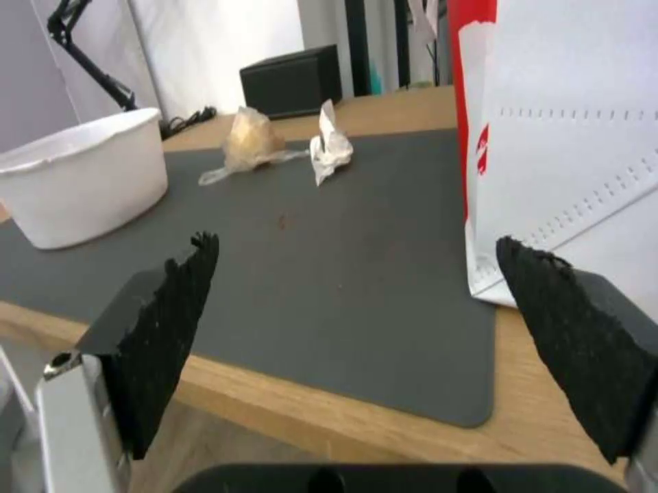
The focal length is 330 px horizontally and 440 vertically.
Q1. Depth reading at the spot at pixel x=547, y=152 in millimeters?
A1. 174 mm

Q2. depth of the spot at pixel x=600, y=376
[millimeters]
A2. 78 mm

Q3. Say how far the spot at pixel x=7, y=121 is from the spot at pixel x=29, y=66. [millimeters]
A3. 182 mm

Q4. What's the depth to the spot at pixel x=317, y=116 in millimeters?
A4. 730 mm

